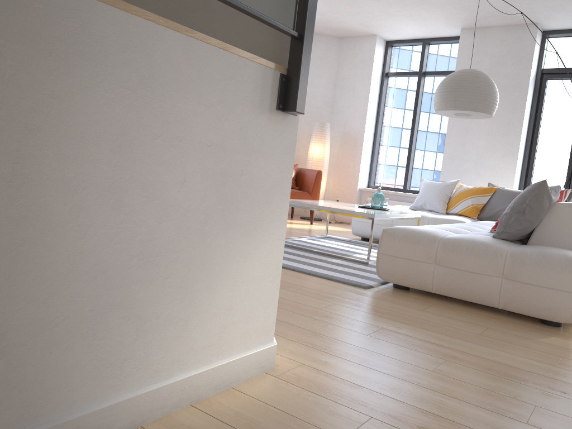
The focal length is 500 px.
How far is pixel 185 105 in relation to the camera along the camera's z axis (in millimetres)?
1304

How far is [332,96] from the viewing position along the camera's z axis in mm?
8199

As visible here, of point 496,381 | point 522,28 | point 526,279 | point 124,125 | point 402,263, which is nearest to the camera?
point 124,125

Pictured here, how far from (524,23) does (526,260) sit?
487cm

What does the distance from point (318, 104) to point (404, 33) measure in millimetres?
1702

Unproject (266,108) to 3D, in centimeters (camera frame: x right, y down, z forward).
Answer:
(-6, -34, 158)

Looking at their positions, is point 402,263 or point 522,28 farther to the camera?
point 522,28

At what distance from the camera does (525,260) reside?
289 centimetres

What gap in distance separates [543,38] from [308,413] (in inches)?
272

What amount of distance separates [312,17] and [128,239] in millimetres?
935

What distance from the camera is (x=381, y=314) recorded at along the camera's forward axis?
271 centimetres

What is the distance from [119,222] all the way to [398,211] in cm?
416

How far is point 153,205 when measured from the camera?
1268 mm

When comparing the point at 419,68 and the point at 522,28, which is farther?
the point at 419,68

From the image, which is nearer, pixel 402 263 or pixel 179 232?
pixel 179 232

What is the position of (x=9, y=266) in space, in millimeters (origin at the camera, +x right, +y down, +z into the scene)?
(-556, 105, 994)

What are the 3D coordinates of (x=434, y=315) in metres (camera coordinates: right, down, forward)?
(0.85, 0.58, 2.82)

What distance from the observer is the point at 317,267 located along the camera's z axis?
380 centimetres

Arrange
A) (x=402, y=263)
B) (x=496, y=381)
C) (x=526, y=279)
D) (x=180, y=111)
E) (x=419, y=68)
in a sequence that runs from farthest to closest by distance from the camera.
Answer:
1. (x=419, y=68)
2. (x=402, y=263)
3. (x=526, y=279)
4. (x=496, y=381)
5. (x=180, y=111)

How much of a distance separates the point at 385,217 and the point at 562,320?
1814mm

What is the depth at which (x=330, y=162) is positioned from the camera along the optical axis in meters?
8.24

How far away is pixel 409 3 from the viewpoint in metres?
6.27

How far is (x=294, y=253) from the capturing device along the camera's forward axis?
433 centimetres
